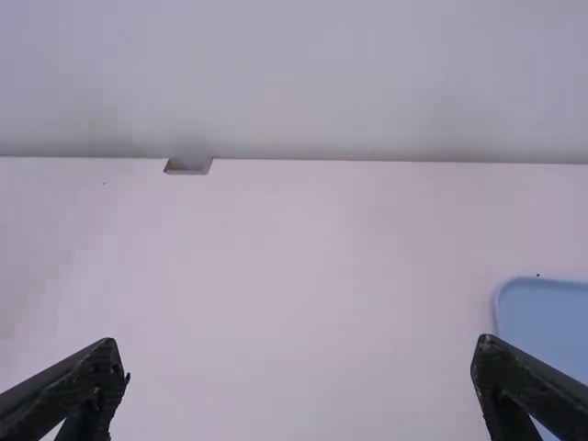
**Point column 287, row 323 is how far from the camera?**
Roughly 34.0 cm.

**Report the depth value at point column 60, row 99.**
Roughly 48.2 cm.

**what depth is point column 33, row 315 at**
Roughly 37.0 cm.

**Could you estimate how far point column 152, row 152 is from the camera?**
Roughly 53.6 cm.

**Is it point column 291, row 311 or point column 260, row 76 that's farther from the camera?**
Point column 260, row 76.

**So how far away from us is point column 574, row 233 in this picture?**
Roughly 37.5 cm.

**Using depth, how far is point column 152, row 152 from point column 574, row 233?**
Roughly 54.4 cm.

